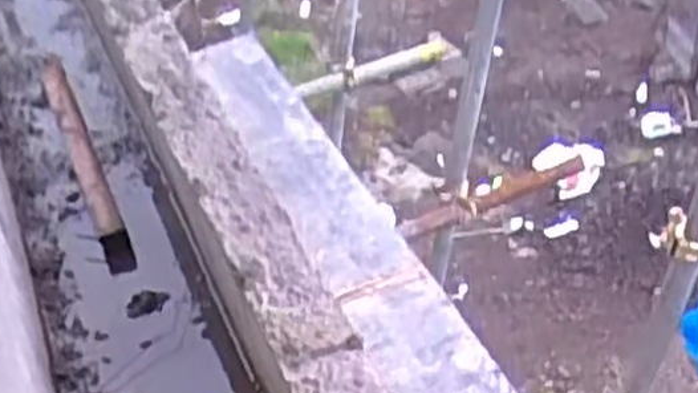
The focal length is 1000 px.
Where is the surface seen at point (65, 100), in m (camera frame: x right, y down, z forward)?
(-0.493, -0.167, 1.798)

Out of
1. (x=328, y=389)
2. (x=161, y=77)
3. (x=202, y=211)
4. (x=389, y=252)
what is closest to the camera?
(x=328, y=389)

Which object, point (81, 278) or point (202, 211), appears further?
point (81, 278)

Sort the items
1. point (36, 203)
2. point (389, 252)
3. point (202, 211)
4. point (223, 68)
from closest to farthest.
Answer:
point (202, 211) → point (36, 203) → point (389, 252) → point (223, 68)

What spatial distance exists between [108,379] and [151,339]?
8.2 cm

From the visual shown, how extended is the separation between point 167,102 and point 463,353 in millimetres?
786

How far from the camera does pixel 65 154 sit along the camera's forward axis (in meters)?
1.733

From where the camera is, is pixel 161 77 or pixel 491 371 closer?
pixel 161 77

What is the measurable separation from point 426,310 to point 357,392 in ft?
3.252

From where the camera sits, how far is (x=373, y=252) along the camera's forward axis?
2142mm

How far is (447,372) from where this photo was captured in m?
1.838

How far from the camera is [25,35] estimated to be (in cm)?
190.6

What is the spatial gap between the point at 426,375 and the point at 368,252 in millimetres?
376

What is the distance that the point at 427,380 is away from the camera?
1.832 meters

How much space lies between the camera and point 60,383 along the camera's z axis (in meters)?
1.394

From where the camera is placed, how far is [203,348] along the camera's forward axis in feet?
4.728

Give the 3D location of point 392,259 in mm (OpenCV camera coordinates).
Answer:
(92, 135, 2137)

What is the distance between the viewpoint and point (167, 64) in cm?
141.8

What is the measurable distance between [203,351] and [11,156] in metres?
0.545

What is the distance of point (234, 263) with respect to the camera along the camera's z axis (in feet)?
3.772

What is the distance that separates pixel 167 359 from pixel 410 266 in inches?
30.85

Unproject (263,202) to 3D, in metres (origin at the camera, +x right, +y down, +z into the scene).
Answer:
(-0.101, 0.007, 1.204)

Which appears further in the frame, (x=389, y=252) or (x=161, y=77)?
(x=389, y=252)
